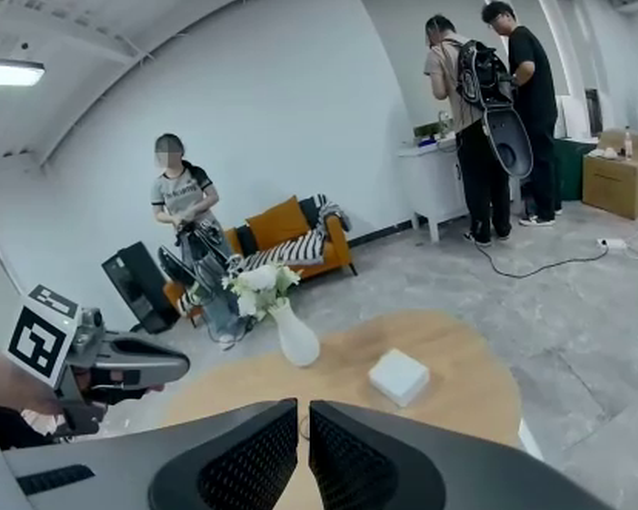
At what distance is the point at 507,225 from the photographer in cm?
155.8

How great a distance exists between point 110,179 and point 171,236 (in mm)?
1009

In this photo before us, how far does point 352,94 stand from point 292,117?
0.579m

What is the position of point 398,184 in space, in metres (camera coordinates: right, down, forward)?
(0.777, -0.705, 2.239)

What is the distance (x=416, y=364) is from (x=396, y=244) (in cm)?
184.6

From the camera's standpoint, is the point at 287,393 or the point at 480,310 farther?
the point at 480,310

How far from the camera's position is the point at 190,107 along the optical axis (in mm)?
1897

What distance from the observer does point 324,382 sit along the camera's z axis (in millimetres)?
534

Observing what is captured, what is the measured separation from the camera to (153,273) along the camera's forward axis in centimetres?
235.9

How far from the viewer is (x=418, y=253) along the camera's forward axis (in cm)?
188.0

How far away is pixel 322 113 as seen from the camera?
2.002m

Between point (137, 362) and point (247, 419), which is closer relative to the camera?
point (247, 419)

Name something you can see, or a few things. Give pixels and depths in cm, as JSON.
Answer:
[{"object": "box", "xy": [398, 376], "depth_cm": 42.6}]

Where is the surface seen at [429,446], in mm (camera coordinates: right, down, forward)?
(40, 66, 62)

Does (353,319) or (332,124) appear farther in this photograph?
(332,124)

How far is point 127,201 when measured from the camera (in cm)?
214.0

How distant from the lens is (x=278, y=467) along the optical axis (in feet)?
0.239

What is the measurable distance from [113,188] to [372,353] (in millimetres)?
3049
